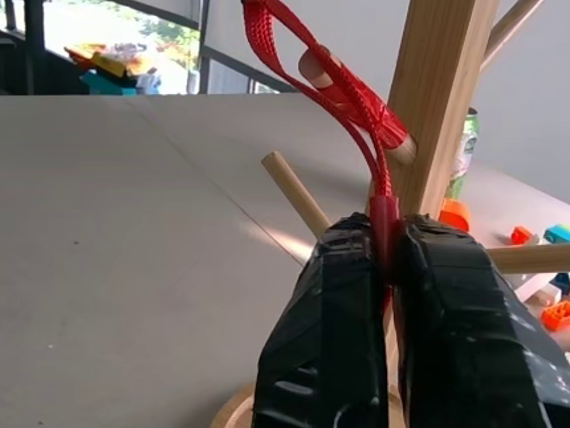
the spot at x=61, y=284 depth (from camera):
35.4 cm
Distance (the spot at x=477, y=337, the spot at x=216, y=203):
43.7 cm
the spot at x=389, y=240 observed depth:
9.2 cm
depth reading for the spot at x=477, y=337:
6.1 cm
